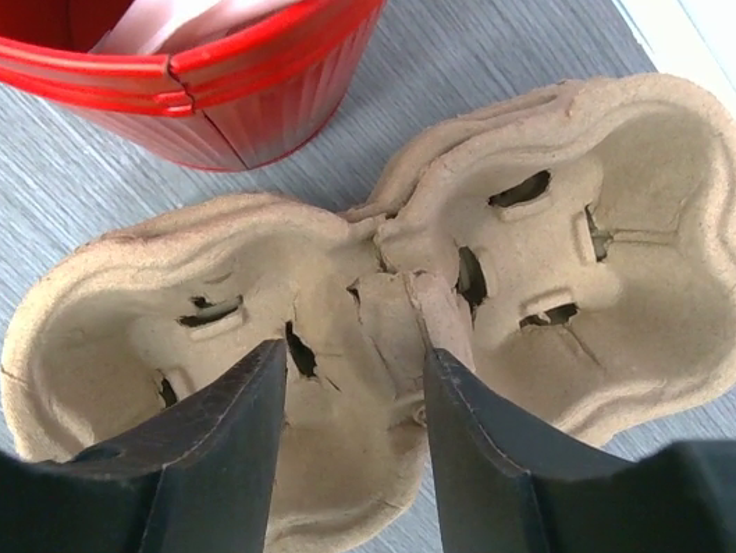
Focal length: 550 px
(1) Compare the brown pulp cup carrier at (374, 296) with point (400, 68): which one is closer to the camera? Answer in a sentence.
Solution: In this photo, of the brown pulp cup carrier at (374, 296) and point (400, 68), the one closer to the camera is the brown pulp cup carrier at (374, 296).
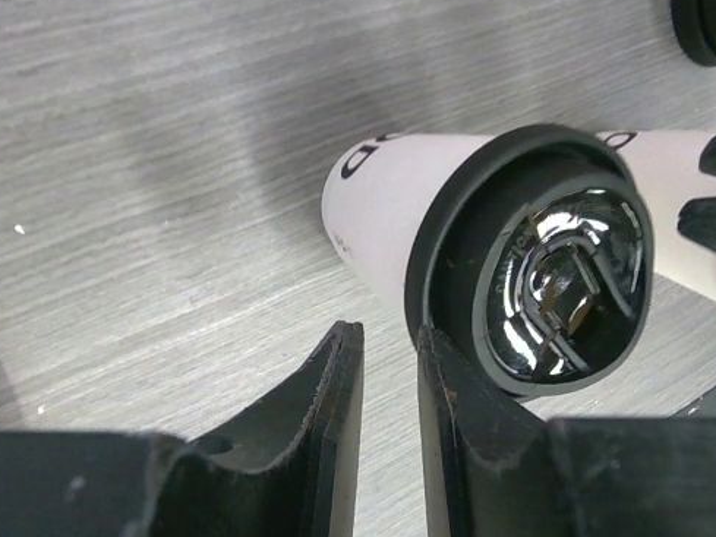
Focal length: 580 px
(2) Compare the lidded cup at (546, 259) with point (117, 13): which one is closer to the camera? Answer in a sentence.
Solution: In this photo, of the lidded cup at (546, 259) and point (117, 13), the one closer to the camera is the lidded cup at (546, 259).
